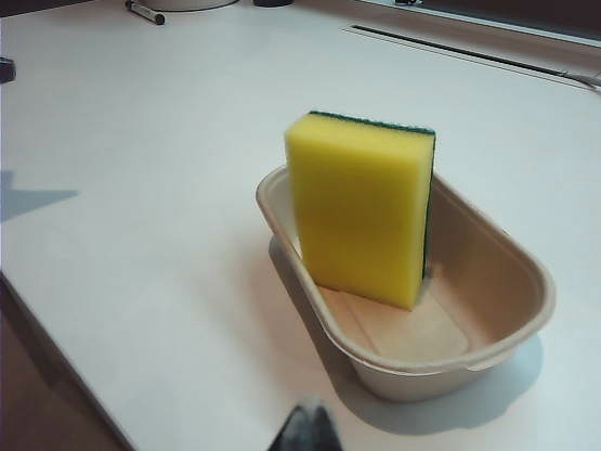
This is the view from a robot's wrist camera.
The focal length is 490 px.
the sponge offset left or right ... Right 0.9 cm.
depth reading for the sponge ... 23.6 cm.
